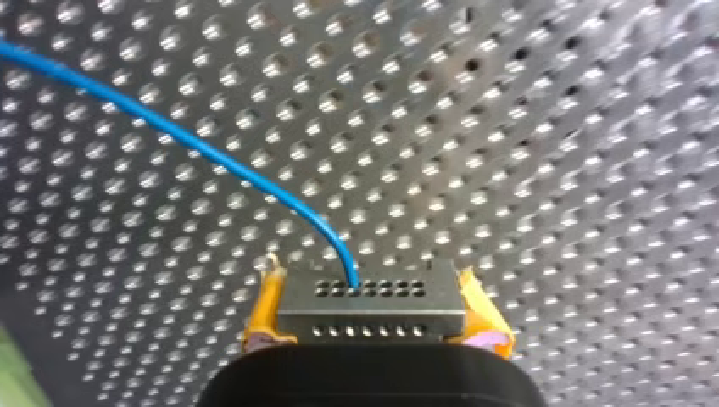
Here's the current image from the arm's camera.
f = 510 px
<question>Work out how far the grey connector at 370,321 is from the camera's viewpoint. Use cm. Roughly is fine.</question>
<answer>11</answer>
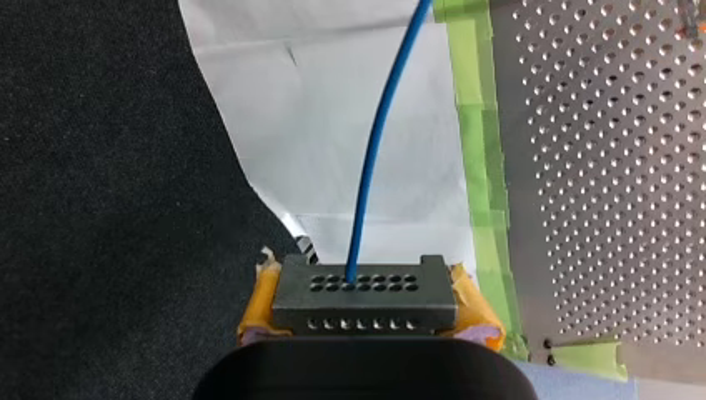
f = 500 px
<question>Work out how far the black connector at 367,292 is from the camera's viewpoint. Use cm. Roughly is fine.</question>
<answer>11</answer>
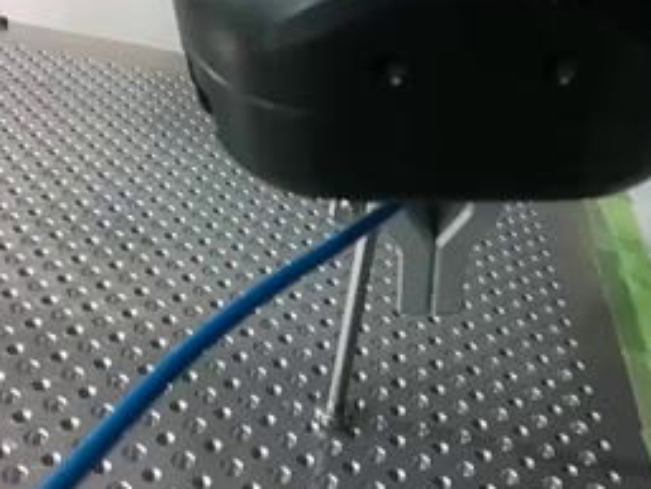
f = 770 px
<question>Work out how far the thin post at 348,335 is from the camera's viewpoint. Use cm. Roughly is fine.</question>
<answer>33</answer>
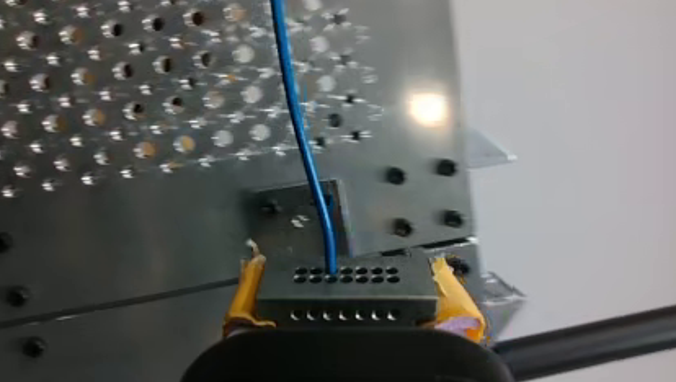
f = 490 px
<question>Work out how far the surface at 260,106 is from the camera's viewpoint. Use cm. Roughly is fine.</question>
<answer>26</answer>
